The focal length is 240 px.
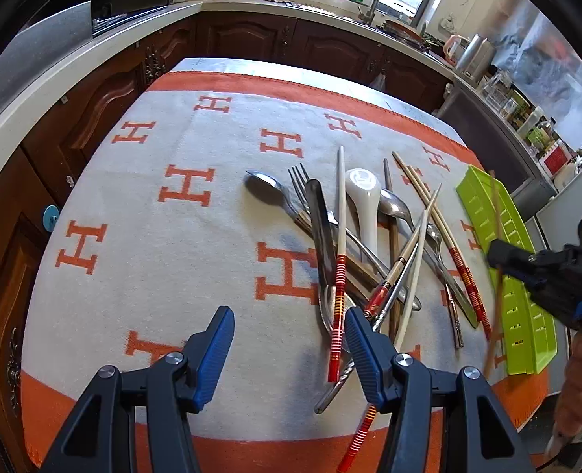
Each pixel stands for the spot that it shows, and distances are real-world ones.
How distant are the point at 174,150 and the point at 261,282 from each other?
161 millimetres

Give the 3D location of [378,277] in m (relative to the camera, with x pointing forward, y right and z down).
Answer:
(0.187, 0.072, 0.033)

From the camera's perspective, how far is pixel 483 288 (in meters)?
0.220

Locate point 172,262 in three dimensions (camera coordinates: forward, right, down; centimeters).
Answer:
(15.8, -8.5, 1.8)

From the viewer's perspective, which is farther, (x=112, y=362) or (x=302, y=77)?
(x=302, y=77)

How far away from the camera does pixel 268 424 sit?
117mm

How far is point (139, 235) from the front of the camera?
162 millimetres

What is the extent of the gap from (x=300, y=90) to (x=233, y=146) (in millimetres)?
191

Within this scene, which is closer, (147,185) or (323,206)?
(323,206)

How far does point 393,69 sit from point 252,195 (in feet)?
3.303

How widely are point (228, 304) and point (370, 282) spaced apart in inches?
4.29

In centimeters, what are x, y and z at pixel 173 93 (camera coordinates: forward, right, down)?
(27.3, -16.6, -20.9)

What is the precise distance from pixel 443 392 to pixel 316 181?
14.1cm

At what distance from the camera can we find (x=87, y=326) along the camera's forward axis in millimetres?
117

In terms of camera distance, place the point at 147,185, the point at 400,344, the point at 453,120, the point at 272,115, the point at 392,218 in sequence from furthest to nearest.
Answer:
the point at 453,120 → the point at 272,115 → the point at 392,218 → the point at 147,185 → the point at 400,344

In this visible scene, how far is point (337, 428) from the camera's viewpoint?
0.403ft

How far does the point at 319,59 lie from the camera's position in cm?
76.8

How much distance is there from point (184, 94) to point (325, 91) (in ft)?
0.746

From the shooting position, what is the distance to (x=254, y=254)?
177 millimetres

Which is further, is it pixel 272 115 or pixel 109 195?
pixel 272 115

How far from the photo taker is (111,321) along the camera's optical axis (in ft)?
0.410

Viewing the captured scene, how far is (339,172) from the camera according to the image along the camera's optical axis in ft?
0.806

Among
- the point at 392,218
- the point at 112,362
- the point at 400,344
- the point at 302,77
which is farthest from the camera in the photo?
the point at 302,77
